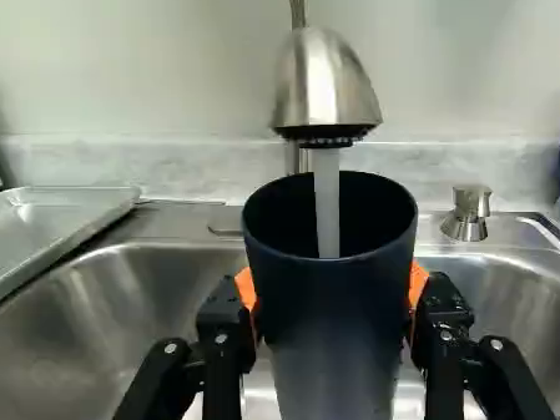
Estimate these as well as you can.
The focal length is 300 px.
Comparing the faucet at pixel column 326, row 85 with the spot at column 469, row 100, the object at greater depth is the spot at column 469, row 100.
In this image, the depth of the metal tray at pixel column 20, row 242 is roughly 43.4 centimetres.
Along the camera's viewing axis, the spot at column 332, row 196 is 13.2 centimetres out.
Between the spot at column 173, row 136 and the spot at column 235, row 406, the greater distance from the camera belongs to the spot at column 173, row 136.
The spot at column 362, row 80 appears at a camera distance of 12.1 centimetres.
